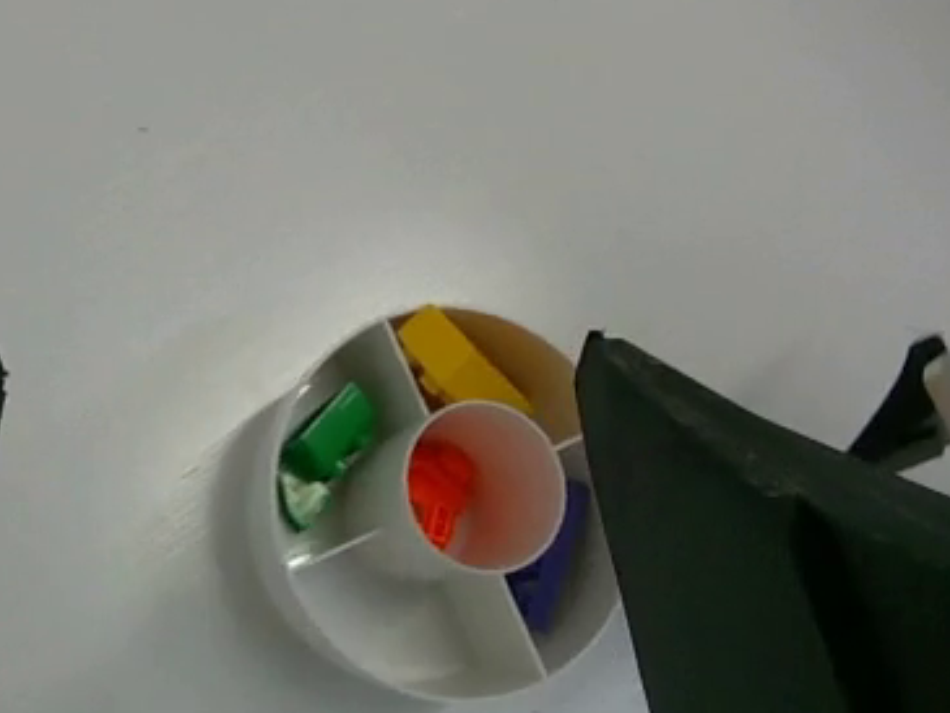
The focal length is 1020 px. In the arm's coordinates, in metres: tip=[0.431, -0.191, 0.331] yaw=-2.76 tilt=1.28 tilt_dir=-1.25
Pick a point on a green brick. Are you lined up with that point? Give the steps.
Green brick: pixel (329, 441)
Where the gripper would land if it went straight down: (164, 561)
Offset right in the picture: about 0.059 m
Offset up in the picture: about 0.041 m
Picture right, in the arm's axes = (cos(yaw), sin(yaw)) = (cos(-2.76), sin(-2.76)) = (-0.928, -0.372)
Picture up, in the arm's axes = (-sin(yaw), cos(yaw)) = (0.372, -0.928)
Move = offset right * picture right + offset up * picture up = 0.059 * (-0.928, -0.372) + 0.041 * (0.372, -0.928) = (-0.040, -0.060) m
New position = tip + move = (0.431, -0.191) + (-0.040, -0.060) = (0.391, -0.251) m
Distance to move = sqrt((-0.040)^2 + (-0.060)^2) = 0.072 m
Lined up (within 0.02 m)? 0.072 >= 0.02, so no
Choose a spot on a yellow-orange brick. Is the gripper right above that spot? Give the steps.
Yellow-orange brick: pixel (456, 363)
Where the gripper would land if it went straight down: (164, 561)
Offset right in the picture: about 0.100 m
Offset up in the picture: about 0.064 m
Picture right, in the arm's axes = (cos(yaw), sin(yaw)) = (cos(-2.76), sin(-2.76)) = (-0.928, -0.372)
Picture up, in the arm's axes = (-sin(yaw), cos(yaw)) = (0.372, -0.928)
Move = offset right * picture right + offset up * picture up = 0.100 * (-0.928, -0.372) + 0.064 * (0.372, -0.928) = (-0.069, -0.097) m
New position = tip + move = (0.431, -0.191) + (-0.069, -0.097) = (0.362, -0.288) m
Distance to move = sqrt((-0.069)^2 + (-0.097)^2) = 0.119 m
Lined up (within 0.02 m)? 0.119 >= 0.02, so no
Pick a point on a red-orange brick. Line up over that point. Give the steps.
Red-orange brick: pixel (441, 493)
Where the gripper would land if it went straight down: (164, 561)
Offset right in the picture: about 0.108 m
Offset up in the picture: about 0.023 m
Picture right, in the arm's axes = (cos(yaw), sin(yaw)) = (cos(-2.76), sin(-2.76)) = (-0.928, -0.372)
Picture up, in the arm's axes = (-sin(yaw), cos(yaw)) = (0.372, -0.928)
Move = offset right * picture right + offset up * picture up = 0.108 * (-0.928, -0.372) + 0.023 * (0.372, -0.928) = (-0.092, -0.062) m
New position = tip + move = (0.431, -0.191) + (-0.092, -0.062) = (0.339, -0.253) m
Distance to move = sqrt((-0.092)^2 + (-0.062)^2) = 0.111 m
Lined up before the move (within 0.02 m)? 0.111 >= 0.02, so no
